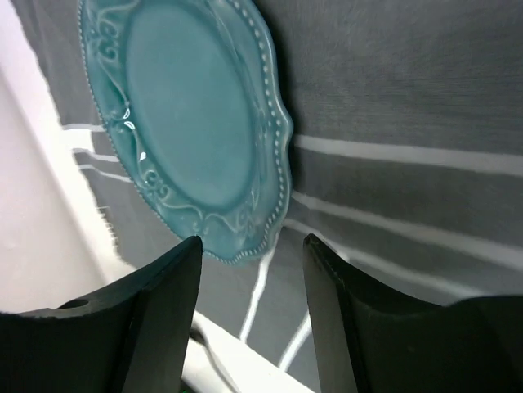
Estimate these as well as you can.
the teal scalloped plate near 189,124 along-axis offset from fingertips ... 4 inches.
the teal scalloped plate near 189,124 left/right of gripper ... Left.
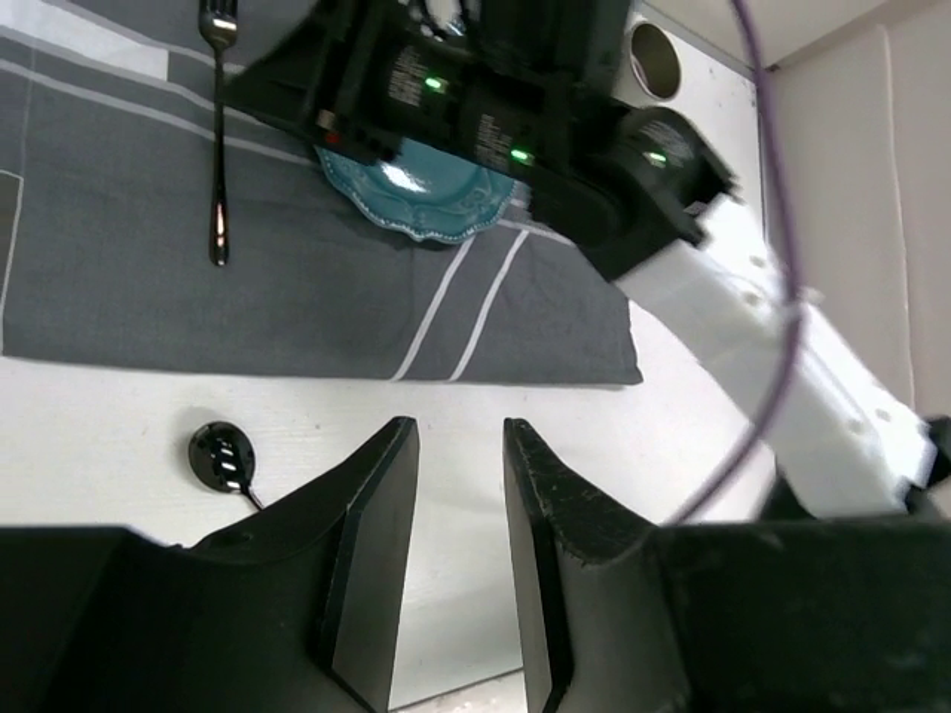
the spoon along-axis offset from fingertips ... 4 inches.
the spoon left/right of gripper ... Left.
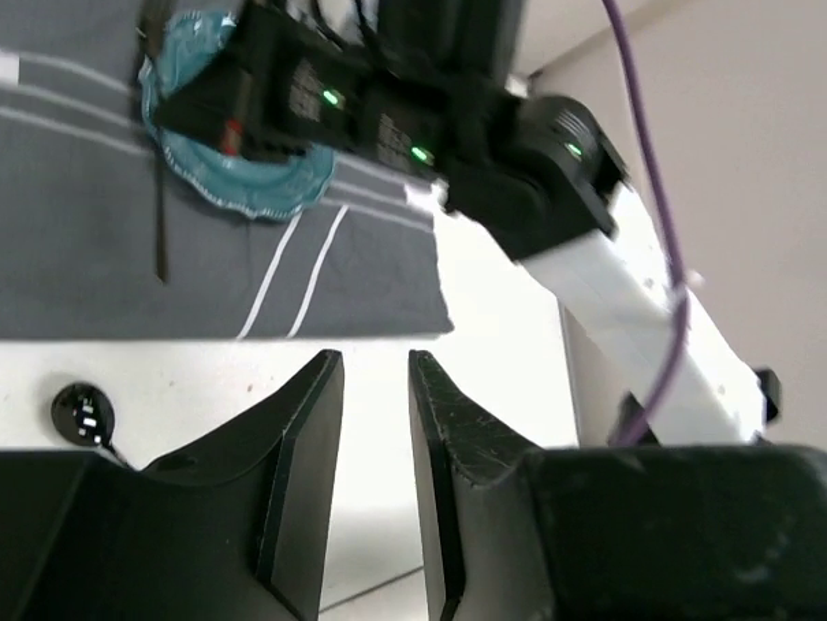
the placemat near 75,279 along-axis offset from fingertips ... 7 inches.
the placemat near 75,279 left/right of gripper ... Left.
